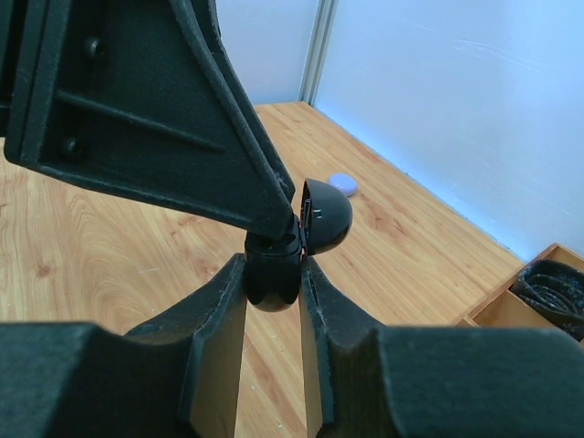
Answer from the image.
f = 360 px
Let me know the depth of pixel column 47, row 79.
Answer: The camera sees pixel column 47, row 79 at a depth of 9.4 centimeters.
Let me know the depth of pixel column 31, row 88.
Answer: The camera sees pixel column 31, row 88 at a depth of 9.4 centimeters.
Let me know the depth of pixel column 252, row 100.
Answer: The camera sees pixel column 252, row 100 at a depth of 83.2 centimeters.
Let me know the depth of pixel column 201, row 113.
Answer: The camera sees pixel column 201, row 113 at a depth of 11.1 centimeters.
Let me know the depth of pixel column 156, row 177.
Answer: The camera sees pixel column 156, row 177 at a depth of 11.6 centimeters.
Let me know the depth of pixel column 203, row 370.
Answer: The camera sees pixel column 203, row 370 at a depth of 6.9 centimeters.
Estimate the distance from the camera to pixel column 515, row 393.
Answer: The photo places pixel column 515, row 393 at a depth of 3.0 centimeters.
